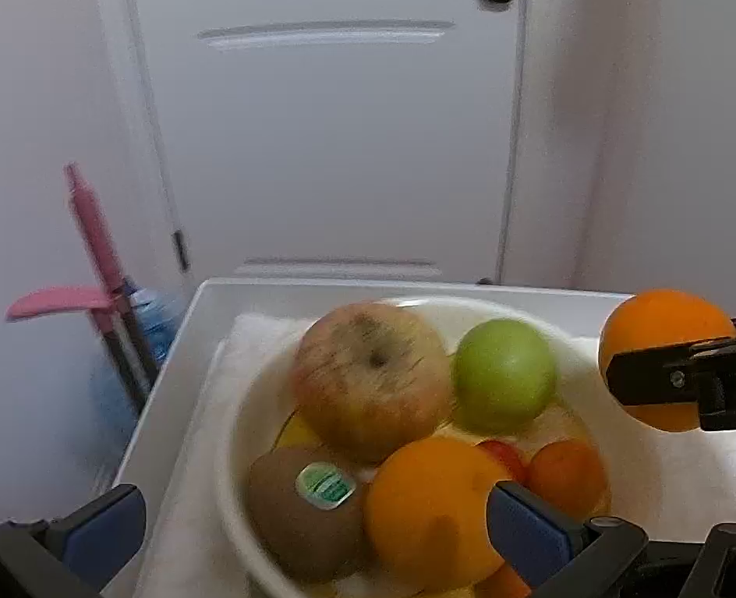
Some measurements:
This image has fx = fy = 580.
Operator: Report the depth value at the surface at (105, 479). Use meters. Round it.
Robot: 1.05
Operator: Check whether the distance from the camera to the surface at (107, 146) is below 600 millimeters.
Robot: no
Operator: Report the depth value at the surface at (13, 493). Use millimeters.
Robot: 737
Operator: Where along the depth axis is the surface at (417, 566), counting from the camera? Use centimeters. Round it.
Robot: 18
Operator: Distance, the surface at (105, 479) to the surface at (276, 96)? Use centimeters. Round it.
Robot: 85
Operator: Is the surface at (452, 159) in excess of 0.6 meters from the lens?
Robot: yes
